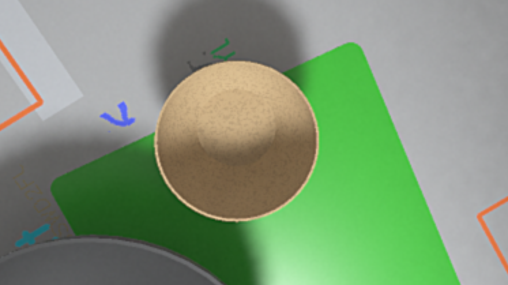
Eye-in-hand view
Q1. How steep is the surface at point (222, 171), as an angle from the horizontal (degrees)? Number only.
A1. 44

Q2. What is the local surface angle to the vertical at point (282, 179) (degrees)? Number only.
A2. 25

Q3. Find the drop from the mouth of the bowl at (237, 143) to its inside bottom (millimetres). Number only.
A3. 40

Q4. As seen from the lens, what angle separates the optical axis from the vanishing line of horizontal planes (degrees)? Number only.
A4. 77

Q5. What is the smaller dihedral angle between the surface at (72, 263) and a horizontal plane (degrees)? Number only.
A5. 37

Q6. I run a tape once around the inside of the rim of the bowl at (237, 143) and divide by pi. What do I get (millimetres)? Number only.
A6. 84

